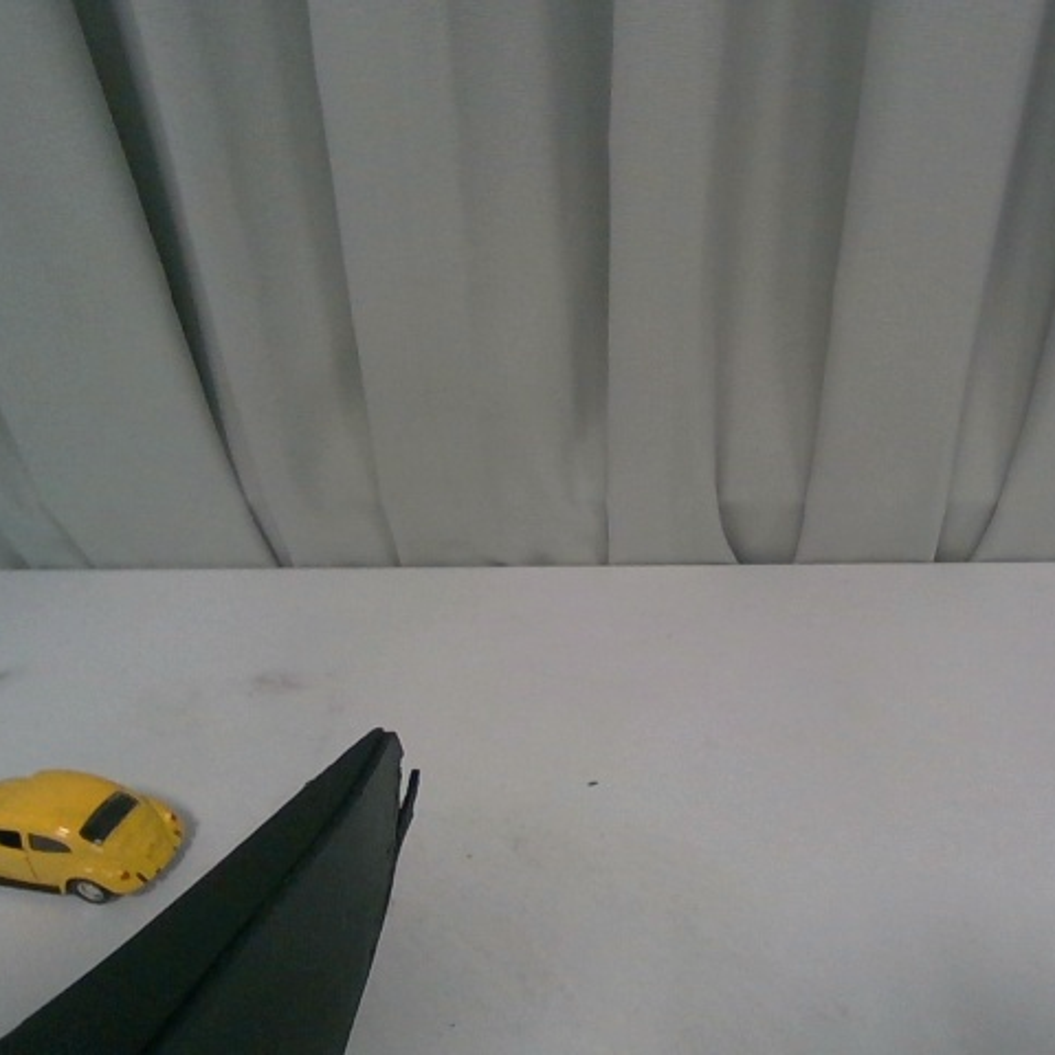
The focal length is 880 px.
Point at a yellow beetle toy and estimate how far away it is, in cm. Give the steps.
Location: (62, 836)
Opposite edges: (55, 891), (74, 772)
Apparent span = √((74 - 55)² + (891 - 772)²) = 121 px
Real span ≈ 5.1 cm
Distance = focal length × real span / apparent span = 880 × 5.1 / 121 = 37.1 cm
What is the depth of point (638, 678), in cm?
51.1
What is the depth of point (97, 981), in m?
0.064
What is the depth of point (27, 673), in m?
0.521
